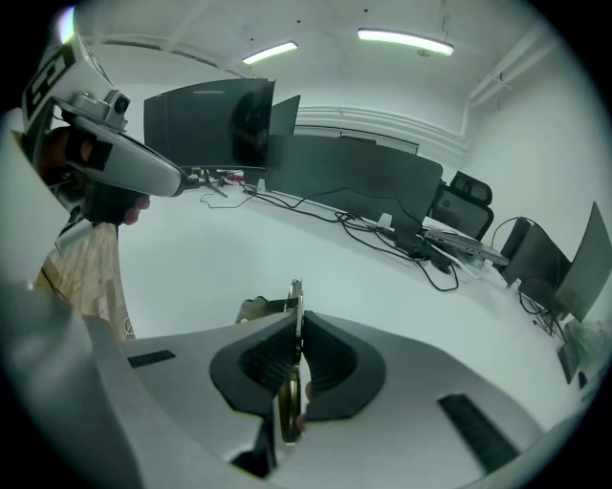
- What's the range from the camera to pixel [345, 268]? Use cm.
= 27.2
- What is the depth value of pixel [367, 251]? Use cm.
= 33.1
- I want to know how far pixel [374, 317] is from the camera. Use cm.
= 18.7
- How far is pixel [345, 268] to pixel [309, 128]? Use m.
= 4.357
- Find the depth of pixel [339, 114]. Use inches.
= 97.2
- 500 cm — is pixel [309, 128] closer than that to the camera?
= Yes
